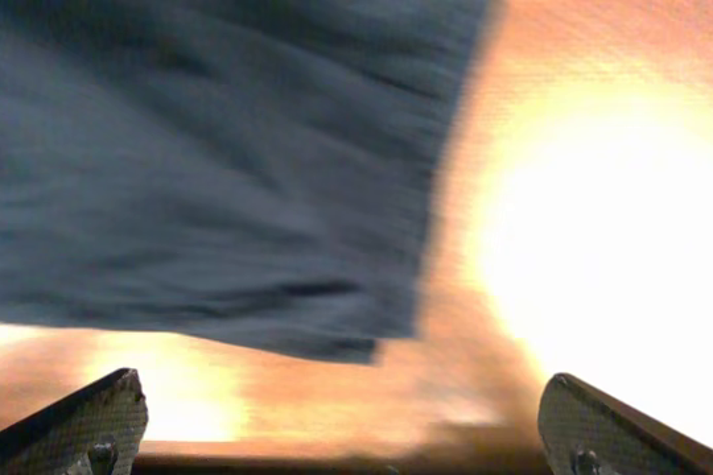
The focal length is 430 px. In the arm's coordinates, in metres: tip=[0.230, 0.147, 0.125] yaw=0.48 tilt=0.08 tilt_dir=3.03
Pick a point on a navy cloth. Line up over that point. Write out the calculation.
Navy cloth: pixel (182, 145)
Spot straight below the gripper: (361, 205)
Offset right in the image: about -0.090 m
Offset up in the image: about 0.030 m
Image right, in the arm's axes = (cos(yaw), sin(yaw)) = (cos(0.48), sin(0.48)) = (0.887, 0.462)
Image up, in the arm's axes = (-sin(yaw), cos(yaw)) = (-0.462, 0.887)
Move = offset right * image right + offset up * image up = -0.090 * (0.887, 0.462) + 0.030 * (-0.462, 0.887) = (-0.094, -0.015) m
Target = tip + move = (0.230, 0.147) + (-0.094, -0.015) = (0.136, 0.132) m
Distance to move = sqrt((-0.094)^2 + (-0.015)^2) = 0.095 m
Lined up before the move (within 0.02 m)? 0.095 >= 0.02, so no
